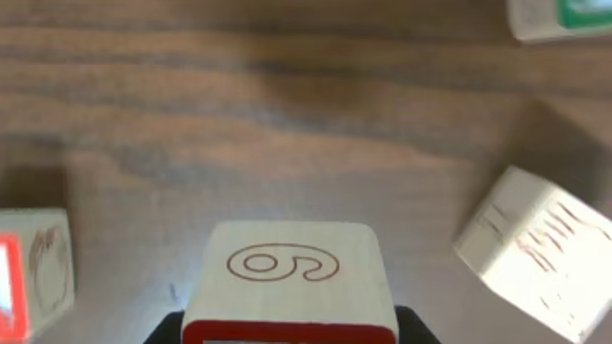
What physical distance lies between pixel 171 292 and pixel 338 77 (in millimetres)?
85

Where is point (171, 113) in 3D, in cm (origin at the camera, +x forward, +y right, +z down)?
(16.8, -4.1, -1.8)

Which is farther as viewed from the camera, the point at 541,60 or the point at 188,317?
the point at 541,60

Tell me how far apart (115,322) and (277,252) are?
0.109 meters

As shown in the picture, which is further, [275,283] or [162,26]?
[162,26]

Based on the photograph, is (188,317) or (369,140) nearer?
(188,317)

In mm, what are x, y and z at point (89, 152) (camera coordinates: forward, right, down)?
(170, -68, -6)

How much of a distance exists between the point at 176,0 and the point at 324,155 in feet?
0.212

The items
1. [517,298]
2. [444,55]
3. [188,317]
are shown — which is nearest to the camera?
[188,317]

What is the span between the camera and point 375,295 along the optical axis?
0.268ft

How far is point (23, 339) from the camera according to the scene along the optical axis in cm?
14.6

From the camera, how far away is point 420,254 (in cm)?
17.3

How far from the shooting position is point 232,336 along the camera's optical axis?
75 mm

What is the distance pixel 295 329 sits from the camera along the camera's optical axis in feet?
0.246

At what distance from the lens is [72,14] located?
6.43 inches

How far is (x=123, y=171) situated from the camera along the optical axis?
0.170m

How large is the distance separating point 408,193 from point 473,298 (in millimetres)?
39

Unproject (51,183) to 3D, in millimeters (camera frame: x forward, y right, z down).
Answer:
(171, -80, 3)

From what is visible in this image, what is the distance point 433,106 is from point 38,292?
0.411ft

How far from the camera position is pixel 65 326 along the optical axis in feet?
0.584

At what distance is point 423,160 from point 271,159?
0.046m

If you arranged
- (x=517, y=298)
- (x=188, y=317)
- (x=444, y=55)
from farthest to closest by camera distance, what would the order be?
(x=444, y=55), (x=517, y=298), (x=188, y=317)

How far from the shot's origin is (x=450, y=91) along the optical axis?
6.52 inches
